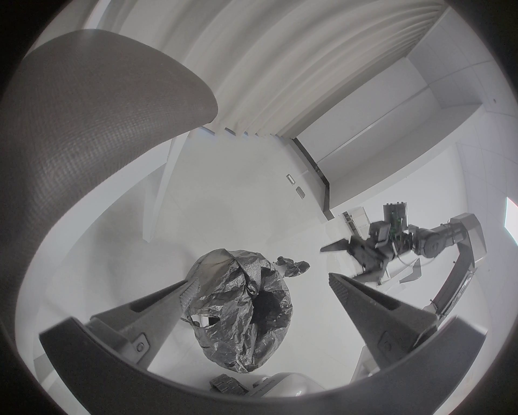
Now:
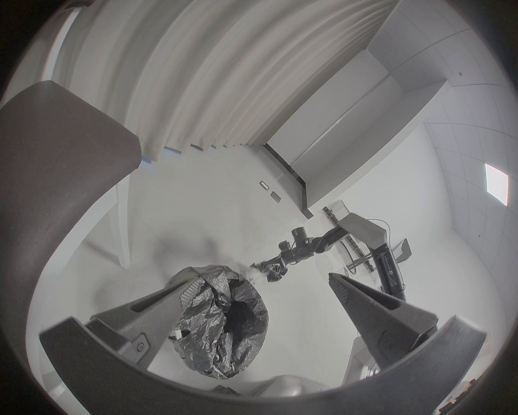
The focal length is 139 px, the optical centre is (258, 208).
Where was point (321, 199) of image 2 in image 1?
[343, 203]
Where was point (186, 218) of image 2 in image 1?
[214, 200]
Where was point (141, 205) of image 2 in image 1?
[171, 180]
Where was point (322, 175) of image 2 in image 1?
[348, 178]
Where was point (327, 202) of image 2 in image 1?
[349, 207]
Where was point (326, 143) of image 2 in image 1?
[356, 147]
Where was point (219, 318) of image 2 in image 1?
[248, 307]
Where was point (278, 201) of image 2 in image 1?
[303, 197]
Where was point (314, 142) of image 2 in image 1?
[344, 144]
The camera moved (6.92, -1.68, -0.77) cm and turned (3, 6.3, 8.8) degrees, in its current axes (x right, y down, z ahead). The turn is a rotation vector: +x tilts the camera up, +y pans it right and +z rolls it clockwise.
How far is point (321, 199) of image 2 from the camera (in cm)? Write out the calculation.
Same point in image 1: (343, 203)
Lens distortion: too large to triangulate
Depth: about 159.8 cm
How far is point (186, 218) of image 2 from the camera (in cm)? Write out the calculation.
Same point in image 1: (214, 200)
Lens distortion: too large to triangulate
Depth: about 61.1 cm
